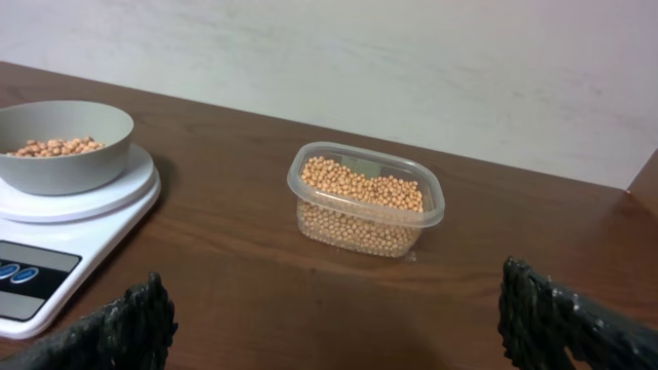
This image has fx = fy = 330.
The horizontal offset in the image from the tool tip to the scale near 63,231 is 22.3cm left.
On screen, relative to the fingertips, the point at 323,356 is lower.
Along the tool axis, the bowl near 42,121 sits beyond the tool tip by 25.5cm.
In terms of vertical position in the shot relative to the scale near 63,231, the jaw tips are further down.
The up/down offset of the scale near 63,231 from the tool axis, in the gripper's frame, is 8.2cm down.
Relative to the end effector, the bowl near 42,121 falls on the left.
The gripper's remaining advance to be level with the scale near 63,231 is 16.4cm.
